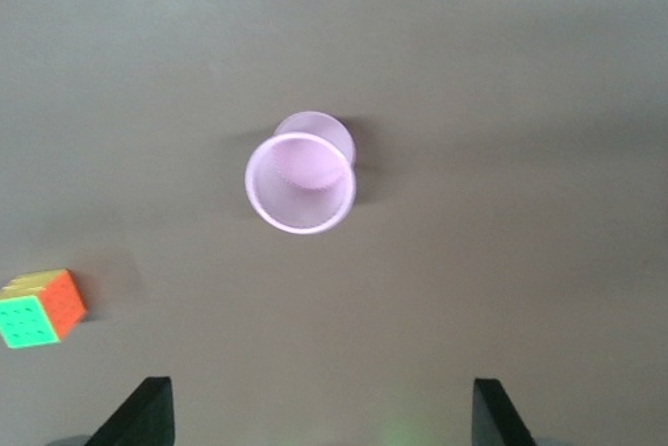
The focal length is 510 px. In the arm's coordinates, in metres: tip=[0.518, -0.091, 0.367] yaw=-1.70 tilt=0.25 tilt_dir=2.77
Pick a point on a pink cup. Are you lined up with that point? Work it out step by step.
Pink cup: at (300, 173)
Spot straight below the gripper: (365, 160)
Error right in the image ≈ -0.064 m
Error up in the image ≈ -0.008 m
Image right, in the arm's axes = (cos(yaw), sin(yaw)) = (cos(-1.70), sin(-1.70)) = (-0.129, -0.992)
Image up, in the arm's axes = (-sin(yaw), cos(yaw)) = (0.992, -0.129)
Move = error right × image right + error up × image up = -0.064 × (-0.129, -0.992) + (-0.008) × (0.992, -0.129) = (0.000, 0.065) m
Target = tip + move = (0.518, -0.091) + (0.000, 0.065) = (0.518, -0.026) m
Distance to move = √(0.000² + 0.065²) = 0.065 m
Lined up (within 0.02 m)? 0.065 ≥ 0.02, so no
